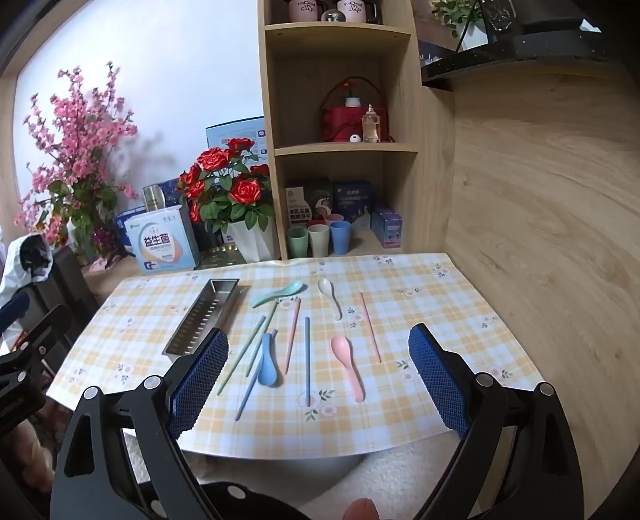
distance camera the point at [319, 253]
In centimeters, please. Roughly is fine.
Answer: 83 centimetres
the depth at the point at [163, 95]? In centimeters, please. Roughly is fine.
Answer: 74 centimetres
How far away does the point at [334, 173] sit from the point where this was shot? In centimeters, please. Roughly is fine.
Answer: 97 centimetres
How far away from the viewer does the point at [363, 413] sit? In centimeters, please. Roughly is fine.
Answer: 34 centimetres
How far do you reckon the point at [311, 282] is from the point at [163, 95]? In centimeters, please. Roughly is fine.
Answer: 104 centimetres
